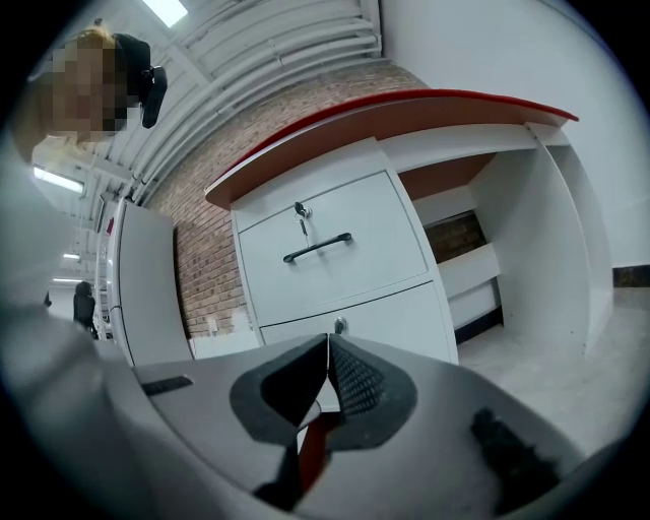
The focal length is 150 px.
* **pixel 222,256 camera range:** 38.5 inches
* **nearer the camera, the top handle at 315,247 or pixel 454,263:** the top handle at 315,247
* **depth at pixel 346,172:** 9.5 inches
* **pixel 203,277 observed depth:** 39.8 inches
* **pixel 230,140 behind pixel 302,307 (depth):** 34.9 inches
